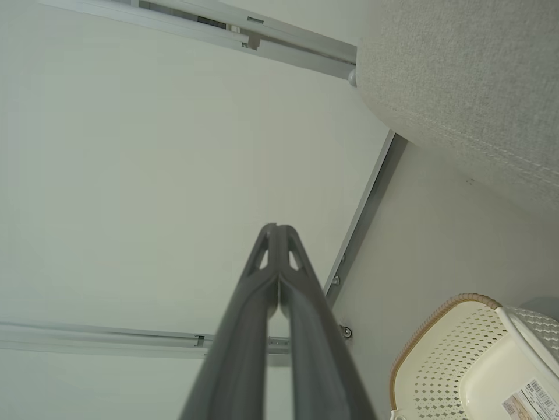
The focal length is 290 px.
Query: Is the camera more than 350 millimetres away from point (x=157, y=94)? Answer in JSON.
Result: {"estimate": true}
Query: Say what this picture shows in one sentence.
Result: A grey two-fingered gripper points into a room with pale panels, a grey fabric-covered piece of furniture and a cream perforated basket.
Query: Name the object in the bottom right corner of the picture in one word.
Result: Basket
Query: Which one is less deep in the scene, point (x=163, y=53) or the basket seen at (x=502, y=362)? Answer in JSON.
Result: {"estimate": "basket seen at (x=502, y=362)"}
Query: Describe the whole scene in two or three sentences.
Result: The view is tilted, with large pale panels in metal frames filling the left side and a grey gripper reaching up from the bottom edge. A grey fabric-covered piece of furniture takes up the upper right. Below it, a cream basket with small holes and a brownish rim sits in the lower right corner.
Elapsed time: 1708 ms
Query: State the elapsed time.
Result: The elapsed time is 1708 ms.
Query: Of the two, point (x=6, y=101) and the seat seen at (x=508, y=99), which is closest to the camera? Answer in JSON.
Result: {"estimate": "seat seen at (x=508, y=99)"}
